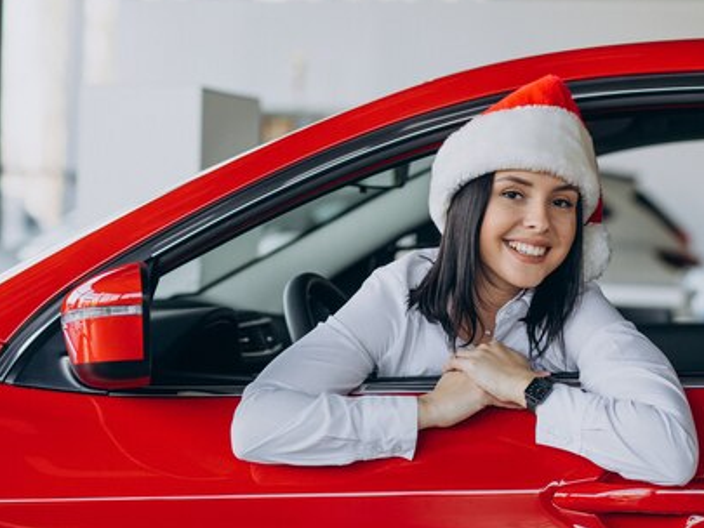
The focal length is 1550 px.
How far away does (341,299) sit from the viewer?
8.34 ft

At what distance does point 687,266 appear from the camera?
8.27m

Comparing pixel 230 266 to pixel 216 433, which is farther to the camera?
pixel 230 266

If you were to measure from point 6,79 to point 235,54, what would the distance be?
1790 mm

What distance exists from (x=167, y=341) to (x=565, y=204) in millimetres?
569

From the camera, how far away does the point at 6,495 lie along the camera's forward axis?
1.82 meters

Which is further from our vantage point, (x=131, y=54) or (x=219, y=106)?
(x=131, y=54)

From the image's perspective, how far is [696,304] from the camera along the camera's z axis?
23.2ft

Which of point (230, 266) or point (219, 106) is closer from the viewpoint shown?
point (230, 266)

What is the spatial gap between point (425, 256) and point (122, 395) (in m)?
0.48

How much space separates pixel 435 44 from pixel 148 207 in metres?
9.56

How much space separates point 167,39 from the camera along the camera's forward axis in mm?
11606

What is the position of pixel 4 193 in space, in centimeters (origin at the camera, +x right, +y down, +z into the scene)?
(-266, -54, 1189)

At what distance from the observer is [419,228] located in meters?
2.81

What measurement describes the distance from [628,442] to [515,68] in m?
0.51

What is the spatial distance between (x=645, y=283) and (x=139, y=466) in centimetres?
635

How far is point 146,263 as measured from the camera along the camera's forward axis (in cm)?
191

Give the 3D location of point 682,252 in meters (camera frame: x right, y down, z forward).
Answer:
(1.77, -0.06, 8.34)

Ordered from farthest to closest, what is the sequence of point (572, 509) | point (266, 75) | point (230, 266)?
point (266, 75) > point (230, 266) > point (572, 509)

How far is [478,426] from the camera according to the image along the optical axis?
182 centimetres

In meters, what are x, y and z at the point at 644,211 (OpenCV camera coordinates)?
(1.57, -0.28, 8.35)

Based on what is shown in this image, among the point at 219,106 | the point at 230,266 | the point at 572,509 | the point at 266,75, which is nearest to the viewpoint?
the point at 572,509

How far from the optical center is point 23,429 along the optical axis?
6.10 ft
